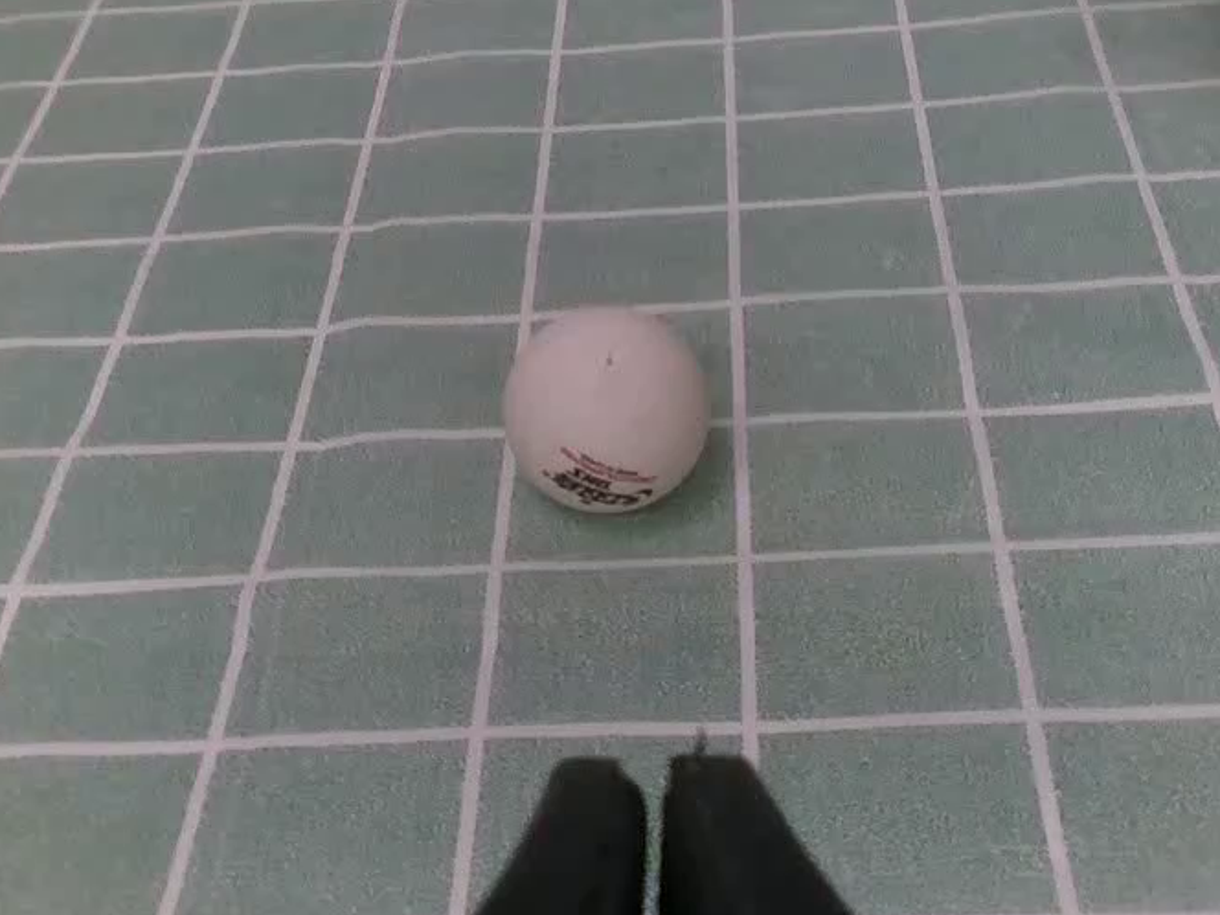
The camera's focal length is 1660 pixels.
is the lone ball thinner than 2 inches across
Write 1 for yes and 0 for no.
Answer: 1
